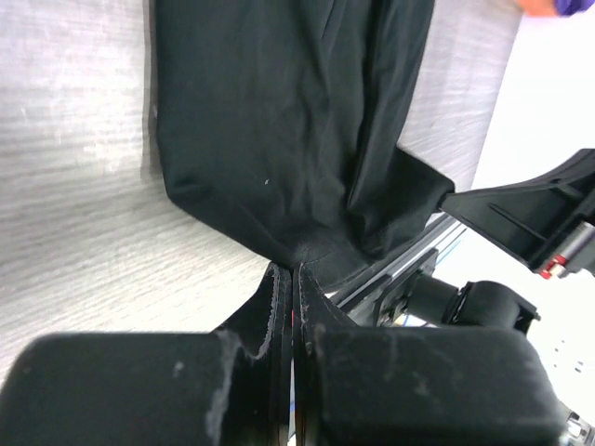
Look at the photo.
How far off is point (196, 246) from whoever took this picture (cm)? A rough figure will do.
19 cm.
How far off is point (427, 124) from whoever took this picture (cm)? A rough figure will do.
39 cm.
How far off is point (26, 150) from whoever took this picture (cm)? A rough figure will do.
12 cm.
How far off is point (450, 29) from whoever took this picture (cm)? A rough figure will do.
36 cm.
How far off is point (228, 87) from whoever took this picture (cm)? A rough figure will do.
17 cm.
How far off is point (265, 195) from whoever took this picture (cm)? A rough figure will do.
21 cm.
